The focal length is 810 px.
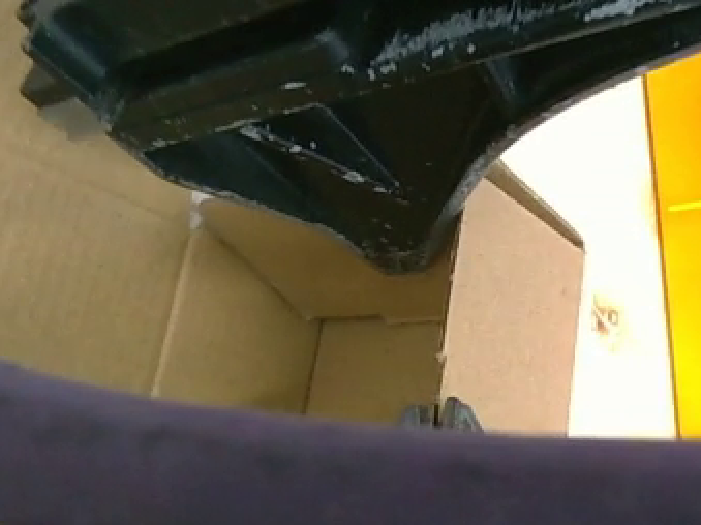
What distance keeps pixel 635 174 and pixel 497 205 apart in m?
0.265

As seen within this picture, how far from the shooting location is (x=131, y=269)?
0.210m

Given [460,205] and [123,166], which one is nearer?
[460,205]

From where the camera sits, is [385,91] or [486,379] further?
[486,379]

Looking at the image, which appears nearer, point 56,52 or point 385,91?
point 56,52

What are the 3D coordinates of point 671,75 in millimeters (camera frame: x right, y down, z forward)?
(163, -96, 401)

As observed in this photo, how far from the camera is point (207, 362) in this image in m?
0.219

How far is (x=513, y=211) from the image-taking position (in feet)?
0.559

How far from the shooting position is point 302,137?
0.137 metres

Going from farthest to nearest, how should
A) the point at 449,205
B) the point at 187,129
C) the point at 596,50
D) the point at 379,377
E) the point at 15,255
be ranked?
the point at 379,377 > the point at 15,255 > the point at 449,205 > the point at 187,129 > the point at 596,50

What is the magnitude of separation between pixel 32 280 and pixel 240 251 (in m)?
0.055

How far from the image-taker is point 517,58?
0.368 feet

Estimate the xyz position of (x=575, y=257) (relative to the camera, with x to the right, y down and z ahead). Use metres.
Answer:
(0.053, -0.001, 0.186)

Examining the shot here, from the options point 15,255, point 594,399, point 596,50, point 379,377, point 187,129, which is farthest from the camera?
point 594,399

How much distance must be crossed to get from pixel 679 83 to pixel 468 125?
311mm

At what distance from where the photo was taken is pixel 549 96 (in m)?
0.110

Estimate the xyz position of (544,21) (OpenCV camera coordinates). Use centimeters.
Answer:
(2.2, -2.8, 9.2)

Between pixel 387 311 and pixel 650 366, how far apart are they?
22.1cm

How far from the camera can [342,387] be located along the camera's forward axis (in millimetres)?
232

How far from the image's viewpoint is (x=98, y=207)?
206mm

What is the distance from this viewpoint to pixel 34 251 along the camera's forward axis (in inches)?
7.66

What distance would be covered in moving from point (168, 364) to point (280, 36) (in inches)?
4.91

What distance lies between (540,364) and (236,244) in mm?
94
